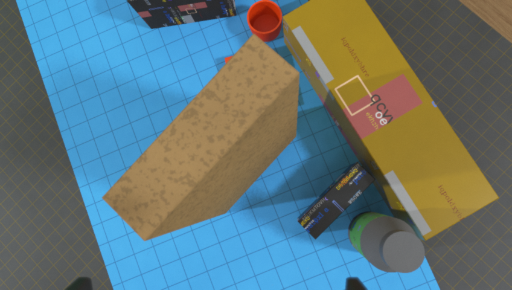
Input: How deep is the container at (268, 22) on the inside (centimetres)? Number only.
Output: 2.8
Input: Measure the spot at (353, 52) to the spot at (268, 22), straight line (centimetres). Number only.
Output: 12.4
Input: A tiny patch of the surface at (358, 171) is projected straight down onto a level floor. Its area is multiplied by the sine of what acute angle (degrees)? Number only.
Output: 90
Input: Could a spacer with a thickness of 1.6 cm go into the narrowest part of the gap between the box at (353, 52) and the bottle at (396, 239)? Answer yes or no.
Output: No.
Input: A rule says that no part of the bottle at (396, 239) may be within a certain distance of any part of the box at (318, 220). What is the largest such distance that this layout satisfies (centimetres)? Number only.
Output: 1.8
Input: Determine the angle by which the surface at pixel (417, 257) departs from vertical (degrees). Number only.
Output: 90
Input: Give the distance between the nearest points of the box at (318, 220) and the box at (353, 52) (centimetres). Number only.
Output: 0.4
